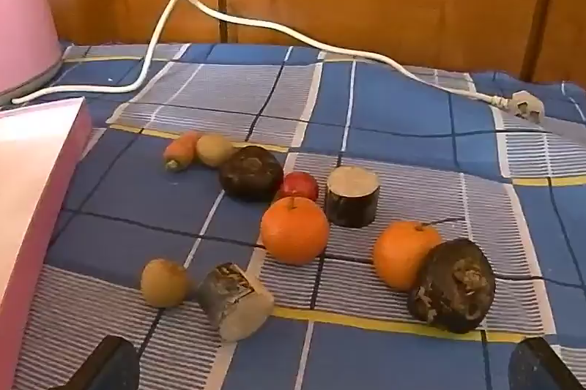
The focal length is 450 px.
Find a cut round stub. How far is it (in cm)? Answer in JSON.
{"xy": [351, 188], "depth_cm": 27.6}
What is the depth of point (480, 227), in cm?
28.8
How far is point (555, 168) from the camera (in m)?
0.325
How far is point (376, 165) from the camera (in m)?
0.335
